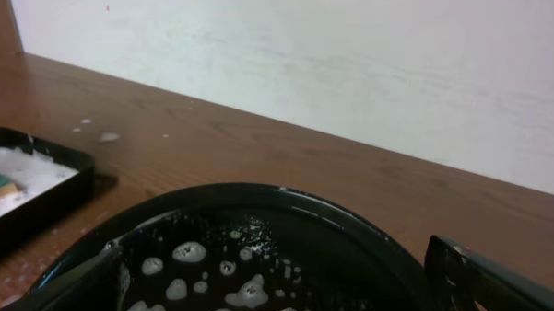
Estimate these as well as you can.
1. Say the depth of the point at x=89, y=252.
0.274 meters
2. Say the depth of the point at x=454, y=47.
0.500 meters
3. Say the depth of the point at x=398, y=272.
0.300 meters
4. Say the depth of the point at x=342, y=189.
0.456 meters
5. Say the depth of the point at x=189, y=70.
0.669 meters
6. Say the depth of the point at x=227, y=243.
0.318 meters
